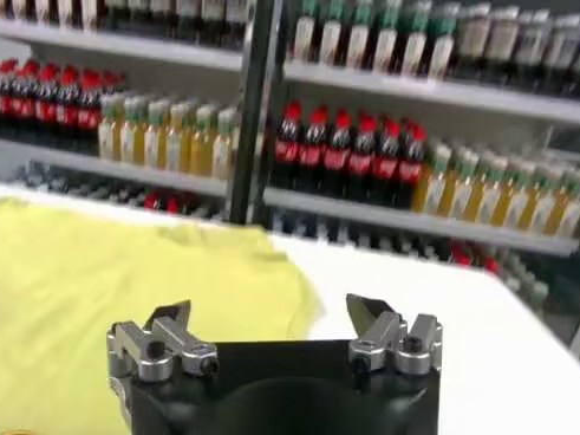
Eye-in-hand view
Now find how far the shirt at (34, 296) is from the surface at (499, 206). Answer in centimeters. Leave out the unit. 89.8
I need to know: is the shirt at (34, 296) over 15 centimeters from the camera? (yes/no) Yes.
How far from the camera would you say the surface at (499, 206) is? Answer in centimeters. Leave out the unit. 90.0
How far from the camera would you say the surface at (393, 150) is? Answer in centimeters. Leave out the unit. 81.7
